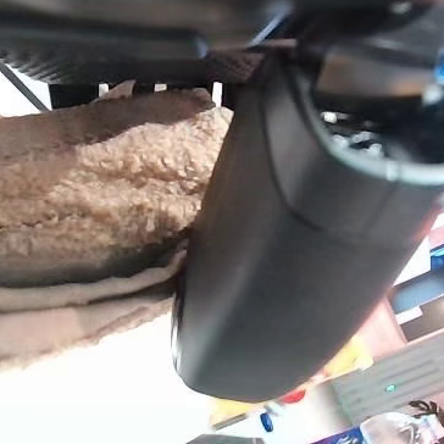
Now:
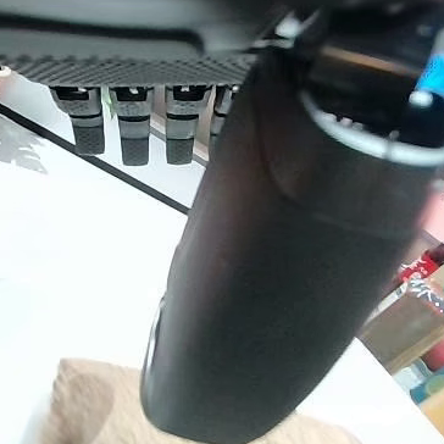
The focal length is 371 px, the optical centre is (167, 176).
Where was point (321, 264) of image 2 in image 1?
on the gripper
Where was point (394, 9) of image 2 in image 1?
on the gripper
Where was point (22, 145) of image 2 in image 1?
out of view
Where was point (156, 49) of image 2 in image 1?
on the gripper
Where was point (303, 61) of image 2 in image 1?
on the gripper
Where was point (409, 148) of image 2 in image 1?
on the gripper
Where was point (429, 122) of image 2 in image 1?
on the gripper
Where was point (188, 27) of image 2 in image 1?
on the gripper
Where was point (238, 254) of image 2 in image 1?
on the gripper
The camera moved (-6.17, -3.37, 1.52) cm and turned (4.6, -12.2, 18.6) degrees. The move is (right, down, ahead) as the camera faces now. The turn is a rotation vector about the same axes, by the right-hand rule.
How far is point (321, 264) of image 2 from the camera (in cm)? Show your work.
Same point in image 1: it moves with the camera, so can't triangulate
Depth ≈ 5.9 cm
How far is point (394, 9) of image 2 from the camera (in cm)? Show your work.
Same point in image 1: it moves with the camera, so can't triangulate
Depth ≈ 5.4 cm
